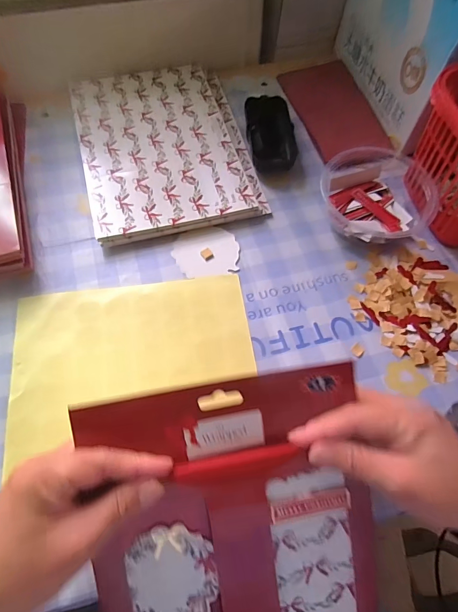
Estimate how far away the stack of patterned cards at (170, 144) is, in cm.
44.5
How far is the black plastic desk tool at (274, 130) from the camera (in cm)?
44.4
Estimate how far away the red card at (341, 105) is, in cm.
48.4
